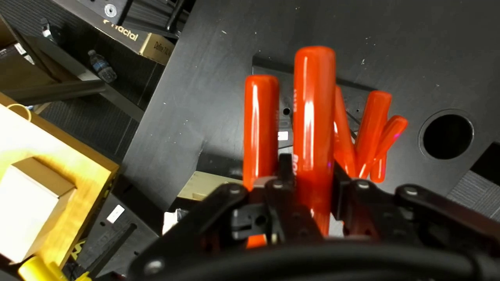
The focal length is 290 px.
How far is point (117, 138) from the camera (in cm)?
129.6
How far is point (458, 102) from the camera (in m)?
0.438
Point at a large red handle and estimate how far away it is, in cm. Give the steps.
Pixel: (315, 57)
Opposite edges: (294, 140), (333, 141)
Size in pixels = √((333 - 294)² + (141 - 140)²) = 39 px
Actual size ≈ 2.0 cm
Distance from the camera = focal length · actual size / size in pixels = 290 · 2.0 / 39 = 14.9 cm
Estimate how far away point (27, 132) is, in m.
0.472
